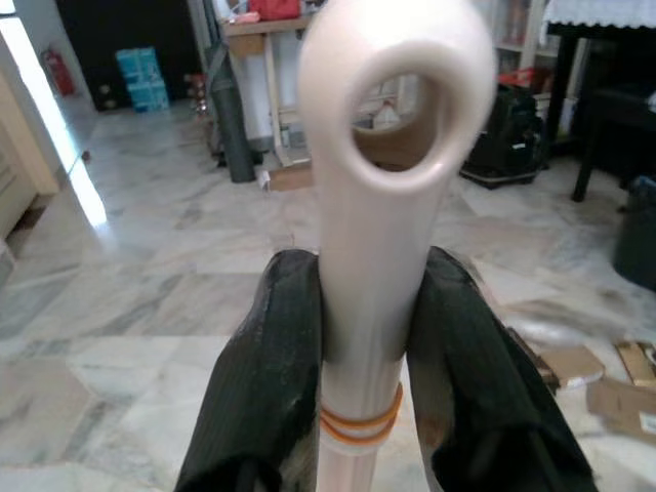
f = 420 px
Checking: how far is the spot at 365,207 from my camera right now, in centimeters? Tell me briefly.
The estimated depth of the spot at 365,207 from the camera is 6.5cm.
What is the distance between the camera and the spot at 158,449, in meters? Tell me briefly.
Seen from the camera, the spot at 158,449 lies at a depth of 0.896m.
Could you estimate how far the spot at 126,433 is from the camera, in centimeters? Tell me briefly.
From the viewpoint of this photo, the spot at 126,433 is 93.4cm away.
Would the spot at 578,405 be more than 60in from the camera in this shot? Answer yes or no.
no
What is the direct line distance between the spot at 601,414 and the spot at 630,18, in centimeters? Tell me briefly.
The straight-line distance between the spot at 601,414 and the spot at 630,18 is 129.7cm.
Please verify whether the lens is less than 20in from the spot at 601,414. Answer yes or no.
no
